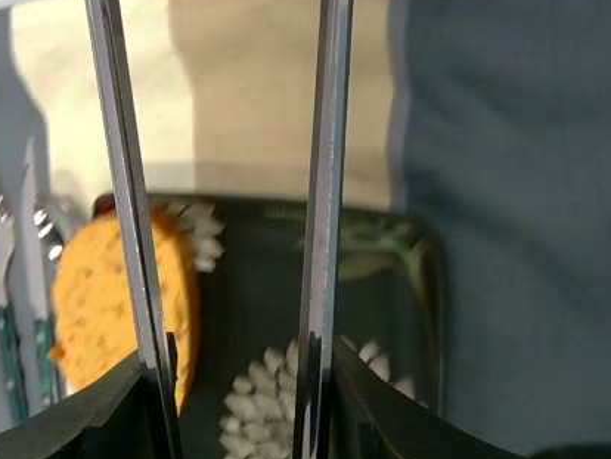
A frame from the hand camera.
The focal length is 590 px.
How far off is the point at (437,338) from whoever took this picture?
236 mm
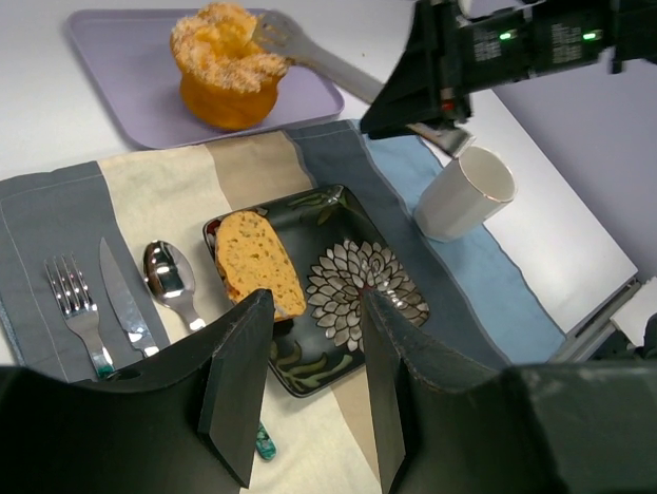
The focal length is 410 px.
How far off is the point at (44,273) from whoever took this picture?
335 mm
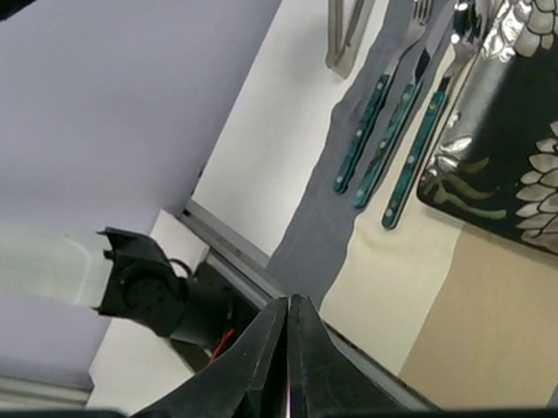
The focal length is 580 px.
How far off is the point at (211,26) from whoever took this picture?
812 mm
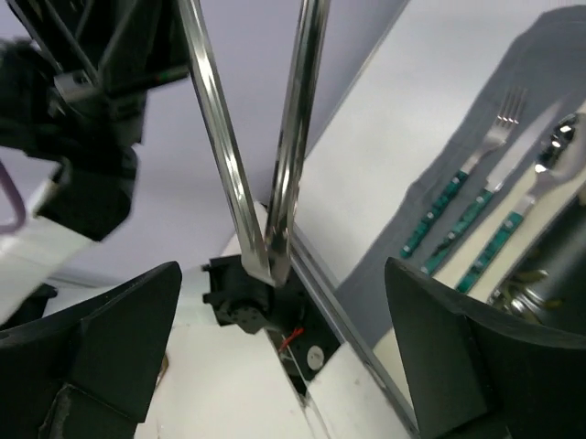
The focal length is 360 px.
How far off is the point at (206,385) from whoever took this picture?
667 mm
